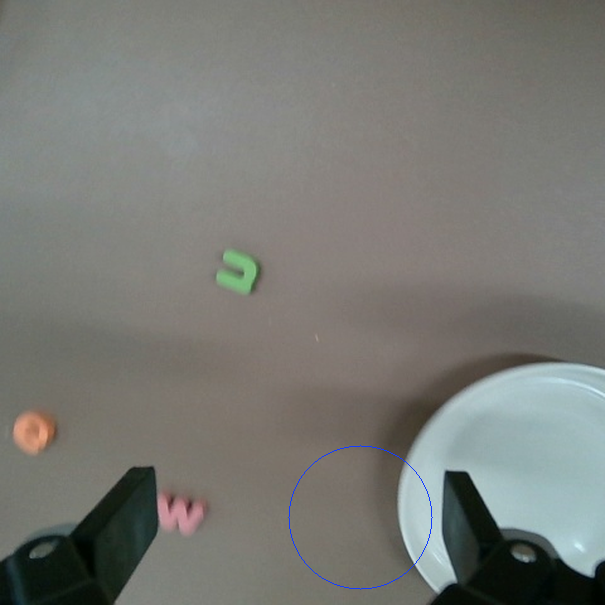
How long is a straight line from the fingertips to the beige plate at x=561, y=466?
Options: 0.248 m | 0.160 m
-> 0.248 m
